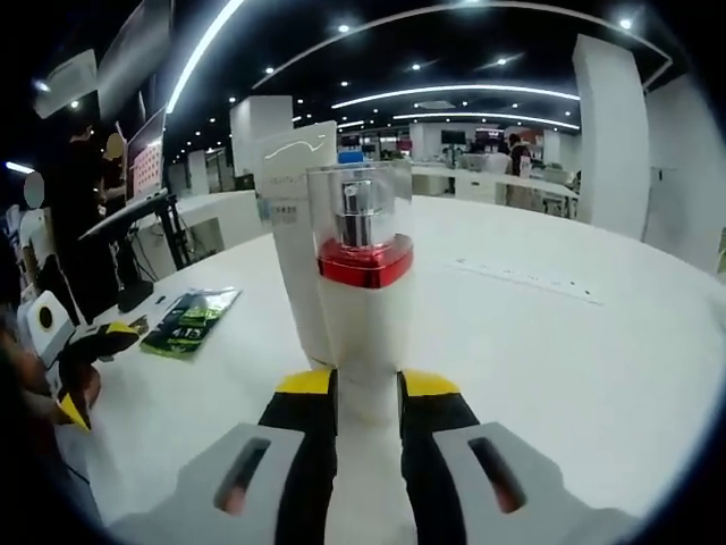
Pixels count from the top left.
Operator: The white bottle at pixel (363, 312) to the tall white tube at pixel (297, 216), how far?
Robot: 6.2 cm
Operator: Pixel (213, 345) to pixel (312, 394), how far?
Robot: 21.5 cm
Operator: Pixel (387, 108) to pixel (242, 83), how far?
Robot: 331.1 cm
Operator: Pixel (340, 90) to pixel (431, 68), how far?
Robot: 199.8 cm
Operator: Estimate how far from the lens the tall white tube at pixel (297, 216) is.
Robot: 12.1 cm
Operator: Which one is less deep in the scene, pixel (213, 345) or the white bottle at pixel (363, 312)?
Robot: the white bottle at pixel (363, 312)
